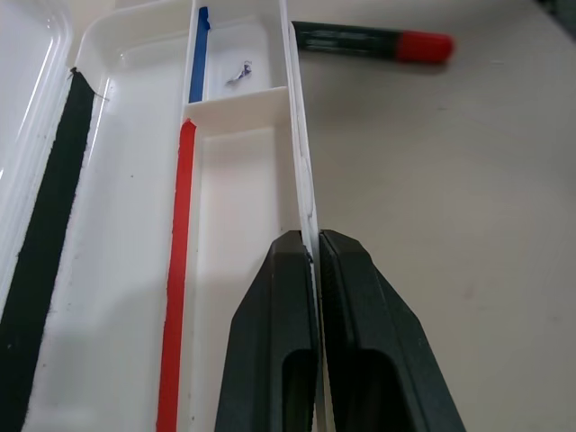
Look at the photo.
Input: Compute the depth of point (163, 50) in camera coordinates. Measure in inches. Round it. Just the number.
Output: 7
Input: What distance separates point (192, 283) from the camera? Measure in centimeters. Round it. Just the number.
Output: 12
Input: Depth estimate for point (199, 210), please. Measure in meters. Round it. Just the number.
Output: 0.13
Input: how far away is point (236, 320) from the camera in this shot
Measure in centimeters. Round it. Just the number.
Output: 7
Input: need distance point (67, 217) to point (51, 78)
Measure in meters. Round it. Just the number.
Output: 0.06
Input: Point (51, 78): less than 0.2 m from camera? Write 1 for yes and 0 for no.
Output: 1
